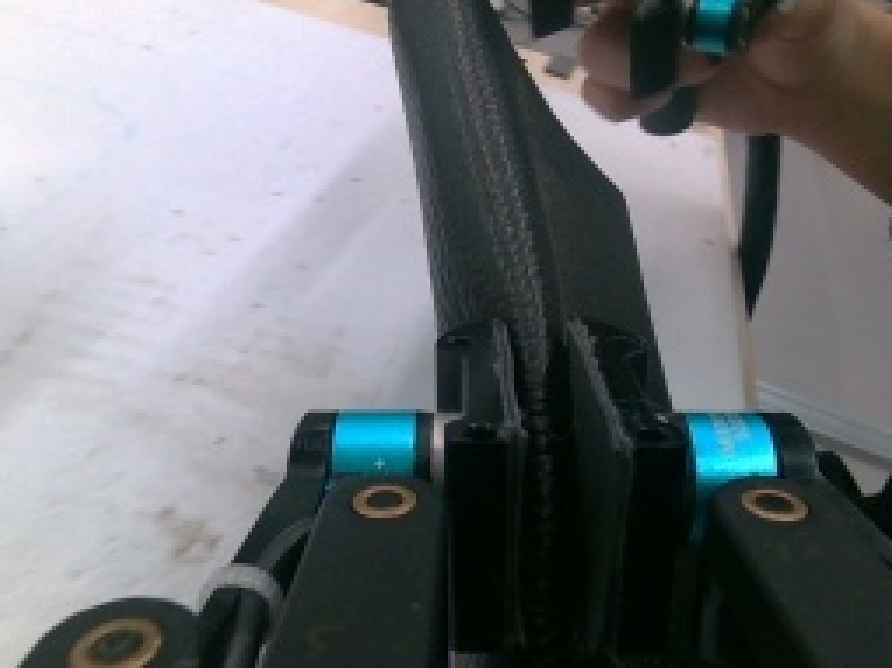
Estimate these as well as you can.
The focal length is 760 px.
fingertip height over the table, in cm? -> 11.8 centimetres.
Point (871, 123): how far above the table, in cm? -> 9.5 centimetres.
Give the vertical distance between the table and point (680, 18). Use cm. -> 13.4 centimetres.
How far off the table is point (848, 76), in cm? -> 11.1 centimetres.
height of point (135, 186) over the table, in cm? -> 0.0 centimetres.
